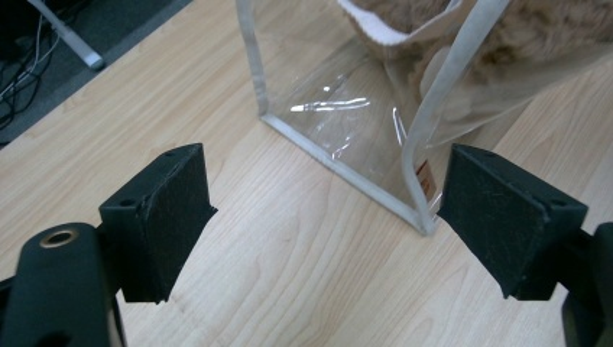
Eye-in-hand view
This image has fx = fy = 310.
How far does the camera sit from the spot at pixel (112, 90)?
Answer:
39.4 centimeters.
In terms of distance to the camera, which is greater: the spot at pixel (239, 266) or the spot at pixel (86, 204)?
Answer:
The spot at pixel (86, 204).
Compute the norm of the vector from the spot at pixel (195, 97) to the spot at pixel (86, 204).
Answer:
16.0 centimeters.
Compute the norm of the vector from the spot at pixel (15, 211) to the spot at pixel (500, 213).
Answer:
43.4 centimeters.
